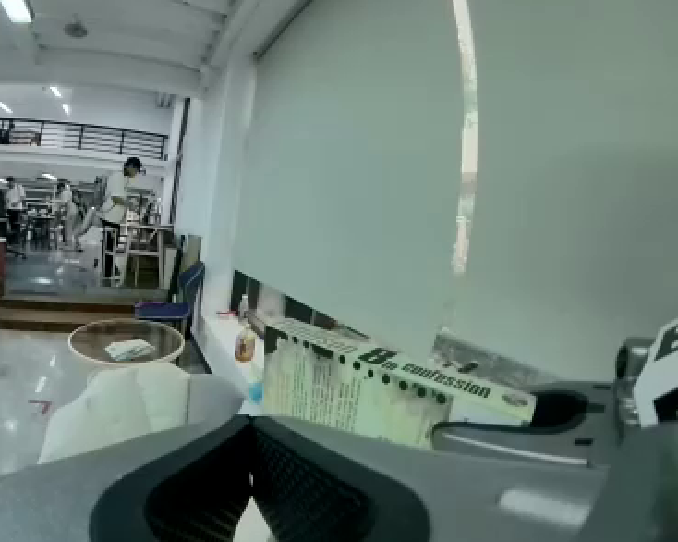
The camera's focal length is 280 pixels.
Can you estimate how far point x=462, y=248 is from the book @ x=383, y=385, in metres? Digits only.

0.63

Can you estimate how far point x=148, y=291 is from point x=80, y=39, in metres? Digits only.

2.89

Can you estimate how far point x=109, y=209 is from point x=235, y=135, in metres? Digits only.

1.94

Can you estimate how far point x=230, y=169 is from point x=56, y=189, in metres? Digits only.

3.18

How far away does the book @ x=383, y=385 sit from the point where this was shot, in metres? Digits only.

0.21

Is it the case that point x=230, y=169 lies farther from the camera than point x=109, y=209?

No.

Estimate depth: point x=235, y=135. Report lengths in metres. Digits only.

2.02

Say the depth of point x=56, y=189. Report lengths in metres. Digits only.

2.59

